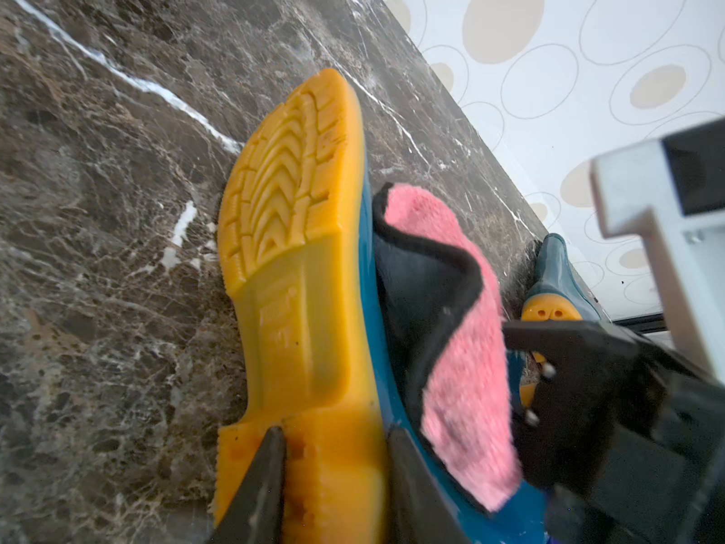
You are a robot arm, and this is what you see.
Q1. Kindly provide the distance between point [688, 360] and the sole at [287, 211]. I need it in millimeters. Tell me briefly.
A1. Looks like 159 mm.

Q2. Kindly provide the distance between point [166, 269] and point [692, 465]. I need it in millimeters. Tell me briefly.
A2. Looks like 217 mm.

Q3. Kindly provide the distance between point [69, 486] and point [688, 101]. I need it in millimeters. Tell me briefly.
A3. Looks like 772 mm.

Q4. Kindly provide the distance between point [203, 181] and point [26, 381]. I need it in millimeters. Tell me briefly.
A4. Looks like 113 mm.

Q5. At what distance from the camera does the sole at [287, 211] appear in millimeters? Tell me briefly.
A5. Approximately 121 mm.

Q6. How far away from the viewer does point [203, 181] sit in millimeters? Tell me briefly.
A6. Depth: 166 mm.

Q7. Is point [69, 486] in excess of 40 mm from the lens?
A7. yes

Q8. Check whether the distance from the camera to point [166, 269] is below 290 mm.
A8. yes

